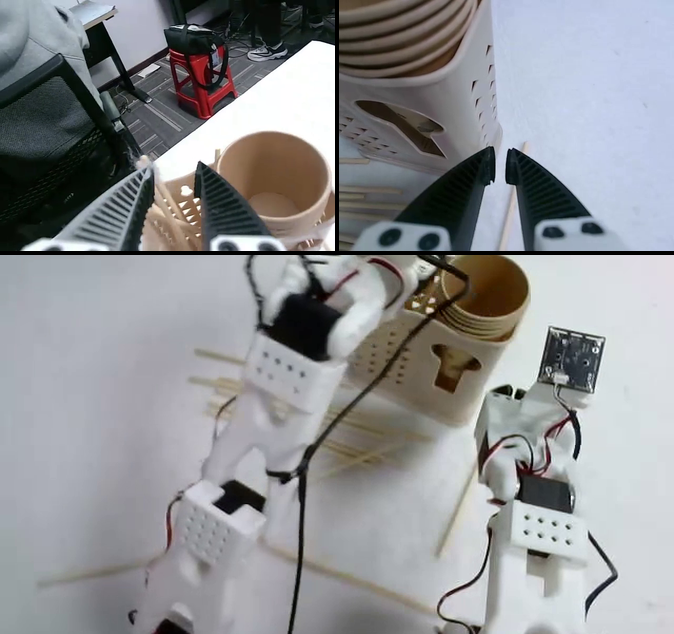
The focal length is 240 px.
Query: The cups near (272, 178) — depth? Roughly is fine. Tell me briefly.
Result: 220 mm or so.
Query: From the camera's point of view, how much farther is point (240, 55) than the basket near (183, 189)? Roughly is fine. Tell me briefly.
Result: Something like 1781 mm.
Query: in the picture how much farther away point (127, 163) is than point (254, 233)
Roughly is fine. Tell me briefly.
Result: Something like 751 mm.
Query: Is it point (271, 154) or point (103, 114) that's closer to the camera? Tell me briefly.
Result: Point (271, 154) is closer to the camera.
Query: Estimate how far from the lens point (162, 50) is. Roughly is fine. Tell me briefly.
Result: Roughly 2300 mm from the viewpoint.
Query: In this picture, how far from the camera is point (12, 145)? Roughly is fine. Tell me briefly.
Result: I'd say 575 mm.
